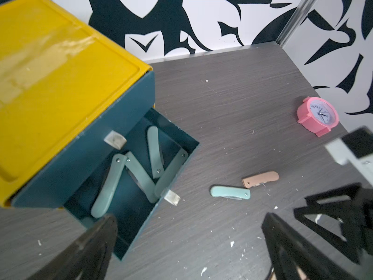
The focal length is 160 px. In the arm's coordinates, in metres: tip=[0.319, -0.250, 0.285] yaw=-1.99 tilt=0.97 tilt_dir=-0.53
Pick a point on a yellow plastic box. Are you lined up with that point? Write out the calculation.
Yellow plastic box: pixel (44, 84)
Going straight down, the gripper lands at: (166, 225)
Gap right in the picture ≈ -0.147 m
Gap up in the picture ≈ 0.123 m
Picture right, in the arm's axes = (cos(yaw), sin(yaw)) = (cos(-1.99), sin(-1.99)) = (-0.407, -0.913)
Picture up, in the arm's axes = (-sin(yaw), cos(yaw)) = (0.913, -0.407)
Move = gap right × picture right + gap up × picture up = -0.147 × (-0.407, -0.913) + 0.123 × (0.913, -0.407) = (0.172, 0.084) m
Target = tip + move = (0.319, -0.250) + (0.172, 0.084) = (0.491, -0.166) m
Length of the move = √(0.172² + 0.084²) = 0.191 m
Lined up (within 0.02 m)? 0.191 ≥ 0.02, so no
